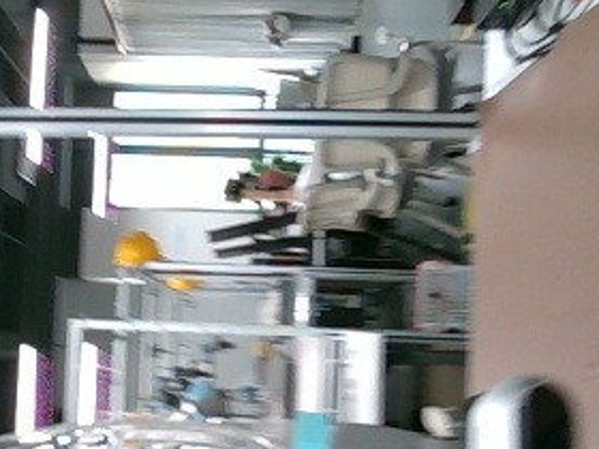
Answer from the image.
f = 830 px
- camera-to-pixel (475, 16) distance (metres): 1.26
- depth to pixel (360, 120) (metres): 1.35
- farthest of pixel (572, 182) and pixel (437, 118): pixel (437, 118)
